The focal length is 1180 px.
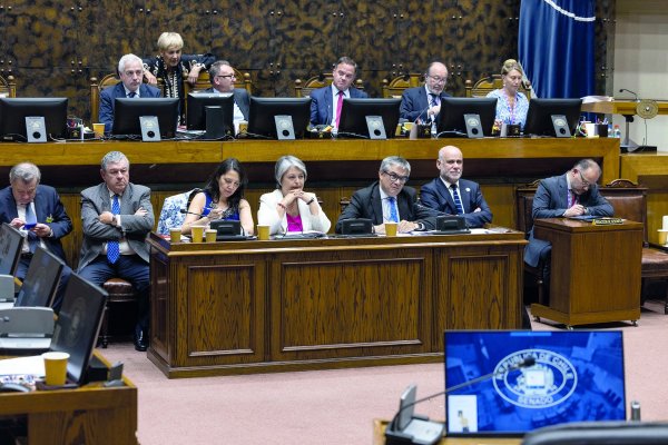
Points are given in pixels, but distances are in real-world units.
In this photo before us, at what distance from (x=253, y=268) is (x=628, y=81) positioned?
276 inches

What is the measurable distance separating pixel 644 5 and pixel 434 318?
21.8ft

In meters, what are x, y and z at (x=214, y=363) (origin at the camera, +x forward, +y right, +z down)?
(6.49, -0.66, 0.78)

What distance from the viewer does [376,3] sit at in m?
11.1

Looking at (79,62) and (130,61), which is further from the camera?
(79,62)

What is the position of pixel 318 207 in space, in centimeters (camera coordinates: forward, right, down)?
(698, -9, -9)

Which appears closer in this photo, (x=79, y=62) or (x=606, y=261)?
(x=606, y=261)

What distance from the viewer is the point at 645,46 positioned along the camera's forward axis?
12312 mm

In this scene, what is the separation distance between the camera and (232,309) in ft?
21.2

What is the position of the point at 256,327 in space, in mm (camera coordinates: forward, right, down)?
(6527, -429, 584)

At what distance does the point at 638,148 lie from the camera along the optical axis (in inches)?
360

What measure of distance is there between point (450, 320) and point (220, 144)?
6.47ft

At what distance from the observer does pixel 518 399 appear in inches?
132

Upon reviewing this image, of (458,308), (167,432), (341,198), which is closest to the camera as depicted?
(167,432)

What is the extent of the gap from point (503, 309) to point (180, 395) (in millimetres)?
2019

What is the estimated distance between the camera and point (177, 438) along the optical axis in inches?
209

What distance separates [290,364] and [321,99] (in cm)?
299

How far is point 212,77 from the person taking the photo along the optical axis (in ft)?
28.5

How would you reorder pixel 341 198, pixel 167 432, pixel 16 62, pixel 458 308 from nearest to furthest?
1. pixel 167 432
2. pixel 458 308
3. pixel 341 198
4. pixel 16 62

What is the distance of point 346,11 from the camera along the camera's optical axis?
1106 centimetres

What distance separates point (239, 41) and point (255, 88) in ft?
1.46

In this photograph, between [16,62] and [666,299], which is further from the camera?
[16,62]

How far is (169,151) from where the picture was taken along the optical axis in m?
7.59
